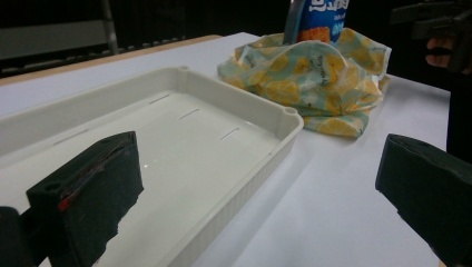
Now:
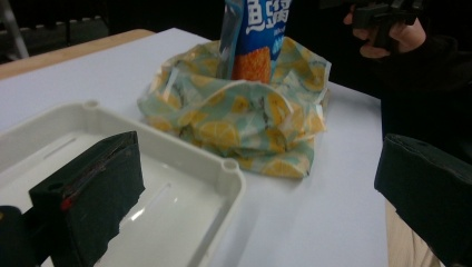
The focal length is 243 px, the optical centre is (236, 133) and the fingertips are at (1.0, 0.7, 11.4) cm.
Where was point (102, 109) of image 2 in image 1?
[192, 71]
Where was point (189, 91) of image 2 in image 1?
[259, 59]
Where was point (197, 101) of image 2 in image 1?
[265, 64]
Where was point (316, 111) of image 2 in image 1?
[372, 79]
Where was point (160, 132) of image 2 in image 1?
[233, 86]
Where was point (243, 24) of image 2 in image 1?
[306, 2]
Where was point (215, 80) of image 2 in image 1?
[280, 47]
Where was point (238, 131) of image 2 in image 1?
[299, 85]
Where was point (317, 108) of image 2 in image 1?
[373, 77]
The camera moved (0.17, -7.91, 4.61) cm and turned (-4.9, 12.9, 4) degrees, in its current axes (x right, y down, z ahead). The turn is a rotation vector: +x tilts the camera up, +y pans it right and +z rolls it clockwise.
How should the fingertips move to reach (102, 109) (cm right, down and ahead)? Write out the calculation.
In image 1: (192, 71)
Lens distortion: small
Corrected for the turn = (192, 71) rotated by (4.9, -12.9, -4) degrees = (124, 48)
Parallax in y = 48 − 109 = -61 px
Pixels from centre = 48 − 133 = -85 px
Depth = (focal length × move down − pixels from centre × move ahead) ÷ parallax = (243 × (-7.91) − (-85) × 4.61) ÷ (-61) = (-1922.13 − (-391.85)) ÷ (-61) = -1530.28 ÷ (-61) = 25.1 cm
Right of the camera = (x − centre x) × depth ÷ focal length = (102 − 236) × 25.1 ÷ 243 = -13.8 cm
Down from the camera = (y − centre y) × depth ÷ focal length = (109 − 133) × 25.1 ÷ 243 = -2.5 cm
From the fingertips = (right, down, depth) − fingertips = (-13.8, -2.5, 25.1) − (1.0, 0.7, 11.4) = (-14.8, -3.2, 13.7) cm
Would closing now pinch that exact spot? no
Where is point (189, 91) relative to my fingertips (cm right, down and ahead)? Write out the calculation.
In image 1: (259, 59)
Lens distortion: small
Corrected for the turn = (259, 59) rotated by (4.9, -12.9, -4) degrees = (198, 35)
Parallax in y = 35 − 91 = -56 px
Pixels from centre = 35 − 133 = -98 px
Depth = (focal length × move down − pixels from centre × move ahead) ÷ parallax = (243 × (-7.91) − (-98) × 4.61) ÷ (-56) = (-1922.13 − (-451.78)) ÷ (-56) = -1470.35 ÷ (-56) = 26.3 cm
Right of the camera = (x − centre x) × depth ÷ focal length = (189 − 236) × 26.3 ÷ 243 = -5.1 cm
Down from the camera = (y − centre y) × depth ÷ focal length = (91 − 133) × 26.3 ÷ 243 = -4.5 cm
From the fingertips = (right, down, depth) − fingertips = (-5.1, -4.5, 26.3) − (1.0, 0.7, 11.4) = (-6.1, -5.2, 14.9) cm
Would closing now pinch that exact spot? no
